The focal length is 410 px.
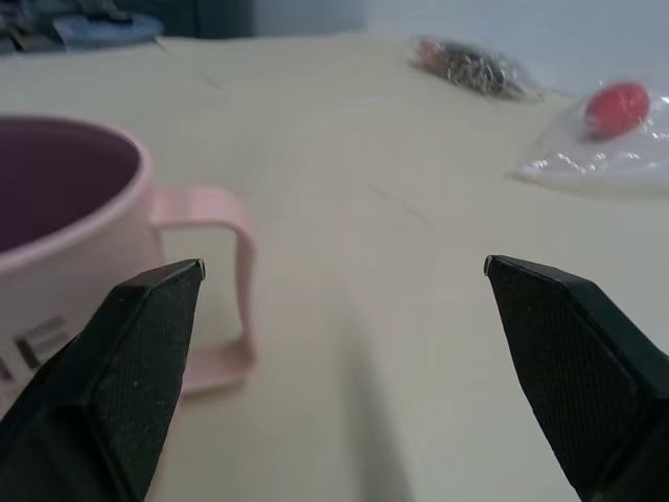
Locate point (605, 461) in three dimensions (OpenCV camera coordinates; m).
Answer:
(0.043, 0.032, 0.063)

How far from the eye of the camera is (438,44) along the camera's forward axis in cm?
61.7

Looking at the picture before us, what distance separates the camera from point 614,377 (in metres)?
0.061

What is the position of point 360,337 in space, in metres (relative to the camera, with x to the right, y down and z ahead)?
(0.016, 0.043, 0.205)

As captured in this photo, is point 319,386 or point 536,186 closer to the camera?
point 319,386

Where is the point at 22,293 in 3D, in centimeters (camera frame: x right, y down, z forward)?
(-6.9, 0.9, 9.2)

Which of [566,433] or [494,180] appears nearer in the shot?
[566,433]

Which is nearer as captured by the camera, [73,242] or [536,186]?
[73,242]

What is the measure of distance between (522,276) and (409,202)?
24.6 cm

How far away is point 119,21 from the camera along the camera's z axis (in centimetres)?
91.0

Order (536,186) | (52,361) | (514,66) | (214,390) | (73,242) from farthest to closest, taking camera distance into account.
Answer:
(514,66)
(536,186)
(214,390)
(73,242)
(52,361)

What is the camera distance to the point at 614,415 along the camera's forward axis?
61 millimetres

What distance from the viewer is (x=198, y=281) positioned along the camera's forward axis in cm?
9.9

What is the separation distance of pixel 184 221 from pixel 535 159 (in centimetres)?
37.0

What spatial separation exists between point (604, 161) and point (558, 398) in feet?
1.307

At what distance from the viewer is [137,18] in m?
0.918

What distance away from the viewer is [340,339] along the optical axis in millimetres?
203

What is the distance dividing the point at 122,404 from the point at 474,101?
0.594 m

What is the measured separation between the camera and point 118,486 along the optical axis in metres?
0.061

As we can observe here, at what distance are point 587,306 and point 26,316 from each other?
0.118 meters

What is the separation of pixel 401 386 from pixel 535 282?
0.116 meters

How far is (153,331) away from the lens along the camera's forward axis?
0.073m

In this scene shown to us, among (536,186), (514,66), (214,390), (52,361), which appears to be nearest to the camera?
(52,361)
